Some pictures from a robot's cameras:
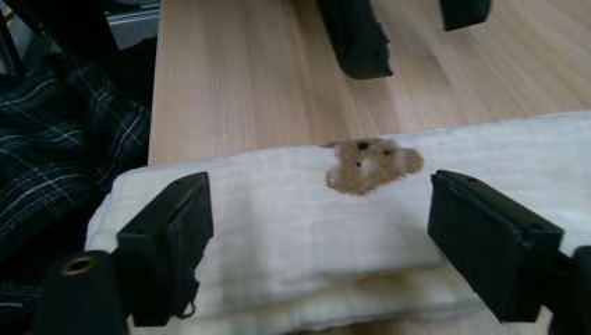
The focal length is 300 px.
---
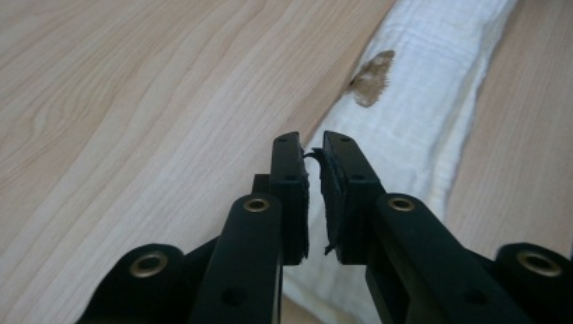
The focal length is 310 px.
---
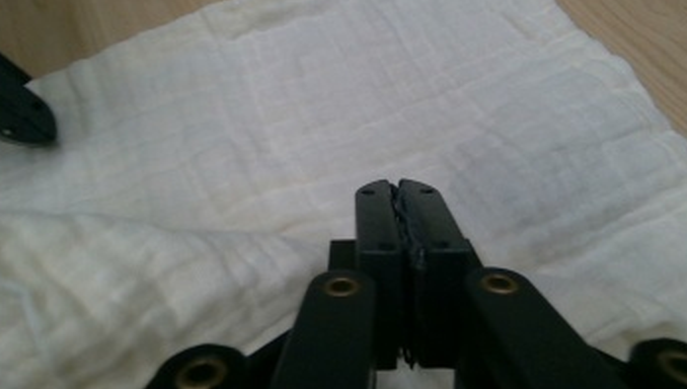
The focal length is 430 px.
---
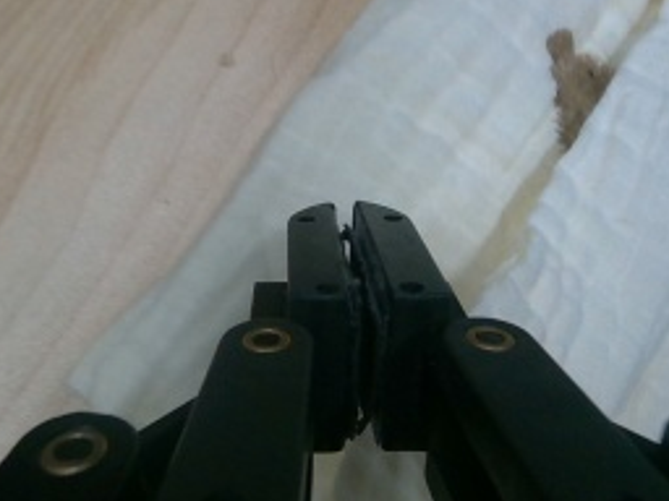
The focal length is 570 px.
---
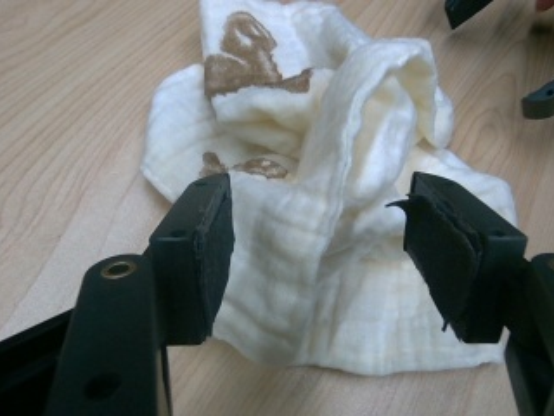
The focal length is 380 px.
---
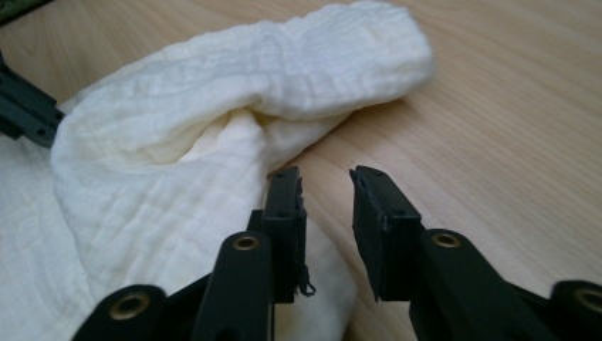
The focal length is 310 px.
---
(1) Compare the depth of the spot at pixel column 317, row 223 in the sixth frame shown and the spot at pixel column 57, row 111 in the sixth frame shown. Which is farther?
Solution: the spot at pixel column 57, row 111 in the sixth frame shown
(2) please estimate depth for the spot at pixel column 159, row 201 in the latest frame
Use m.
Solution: approximately 0.105 m
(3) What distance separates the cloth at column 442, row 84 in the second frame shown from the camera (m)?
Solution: approximately 0.190 m
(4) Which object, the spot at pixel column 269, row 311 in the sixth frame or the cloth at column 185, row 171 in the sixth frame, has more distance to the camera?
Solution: the cloth at column 185, row 171 in the sixth frame
